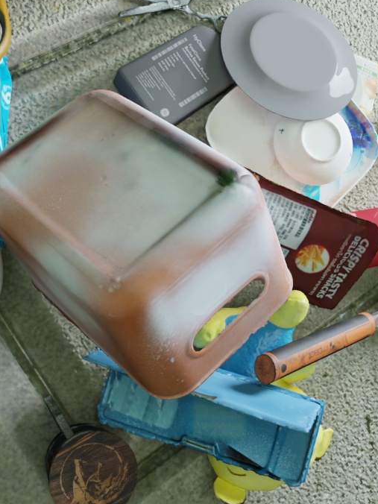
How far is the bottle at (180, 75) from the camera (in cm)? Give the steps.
Edge pixels: (118, 93), (220, 36)
Real span ≈ 13.8 cm
Span in the image = √((220 - 118)² + (93 - 36)²) = 117 px
Focal length ≈ 680 px
Depth = focal length · real span / span in the image = 680 · 13.8 / 117 = 80.2 cm
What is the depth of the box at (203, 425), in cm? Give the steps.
Edge pixels: (84, 356), (317, 432)
Real span ≈ 24.2 cm
Span in the image = √((317 - 84)² + (432 - 356)²) = 245 px
Depth = focal length · real span / span in the image = 680 · 24.2 / 245 = 67.2 cm
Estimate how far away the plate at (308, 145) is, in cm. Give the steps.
Edge pixels: (273, 148), (352, 148)
Real span ≈ 9.6 cm
Span in the image = 352 - 273 = 79 px
Depth = focal length · real span / span in the image = 680 · 9.6 / 79 = 82.6 cm
